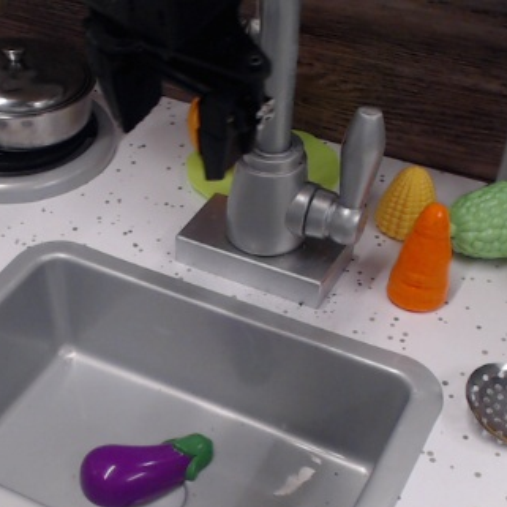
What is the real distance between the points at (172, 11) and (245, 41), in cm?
3.3
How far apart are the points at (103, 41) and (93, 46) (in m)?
0.005
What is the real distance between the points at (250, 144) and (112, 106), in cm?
6.8
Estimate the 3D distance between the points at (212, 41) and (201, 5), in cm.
1.4
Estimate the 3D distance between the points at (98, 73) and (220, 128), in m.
0.071
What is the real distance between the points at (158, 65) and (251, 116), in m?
0.051
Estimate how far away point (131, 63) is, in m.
0.436
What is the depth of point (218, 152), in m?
0.417
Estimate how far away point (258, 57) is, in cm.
38.1
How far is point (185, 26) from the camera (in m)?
0.383
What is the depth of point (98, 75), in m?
0.436
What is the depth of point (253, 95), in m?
0.389
